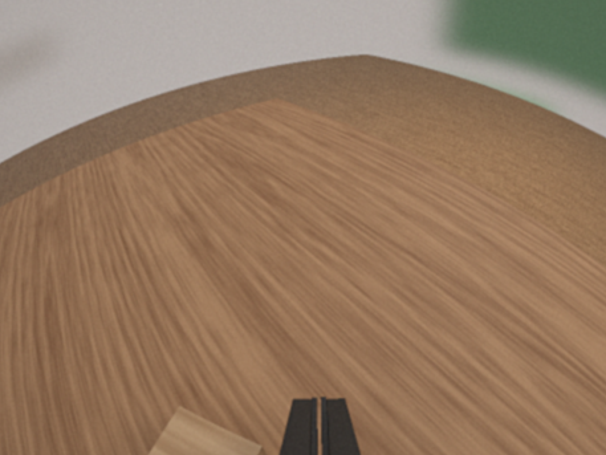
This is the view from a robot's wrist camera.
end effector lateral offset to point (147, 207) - left 0.13 meters
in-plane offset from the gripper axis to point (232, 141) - left 0.09 meters and up 0.13 meters
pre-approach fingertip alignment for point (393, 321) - right 0.04 meters and up 0.01 meters
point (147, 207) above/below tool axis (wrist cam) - up 0.06 meters
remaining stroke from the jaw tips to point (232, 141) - 0.26 meters
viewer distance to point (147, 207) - 0.25 meters
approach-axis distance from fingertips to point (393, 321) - 0.06 meters
